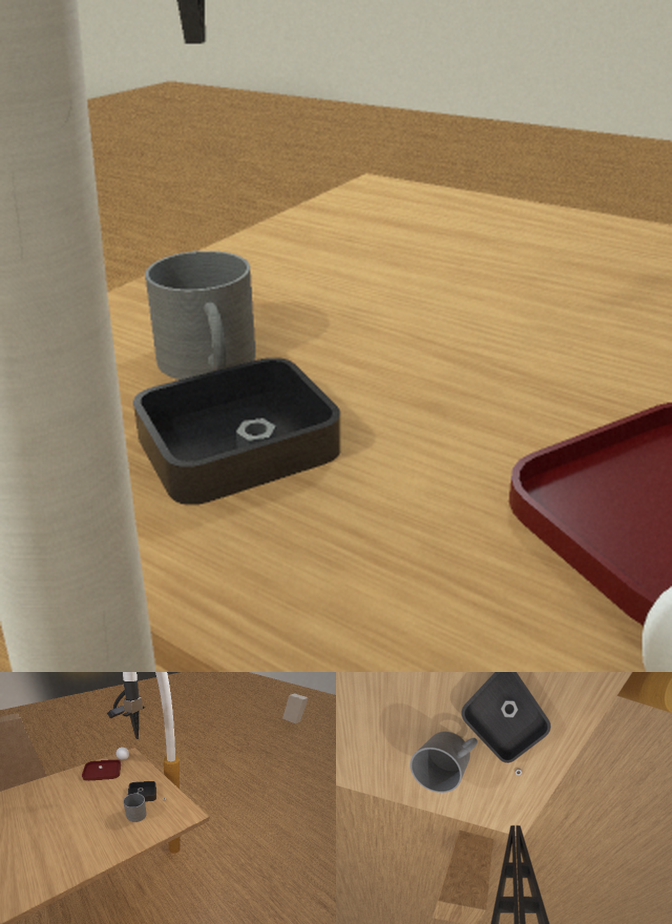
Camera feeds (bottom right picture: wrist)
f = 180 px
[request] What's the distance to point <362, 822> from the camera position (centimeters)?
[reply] 165.5 centimeters
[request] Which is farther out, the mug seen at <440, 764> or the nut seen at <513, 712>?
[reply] The mug
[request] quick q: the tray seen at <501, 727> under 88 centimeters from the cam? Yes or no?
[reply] Yes
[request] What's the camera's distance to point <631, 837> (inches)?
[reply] 65.7 inches
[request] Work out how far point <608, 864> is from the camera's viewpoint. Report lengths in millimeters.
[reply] 1922 millimeters
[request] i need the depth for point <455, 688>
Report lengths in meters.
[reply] 0.318 meters
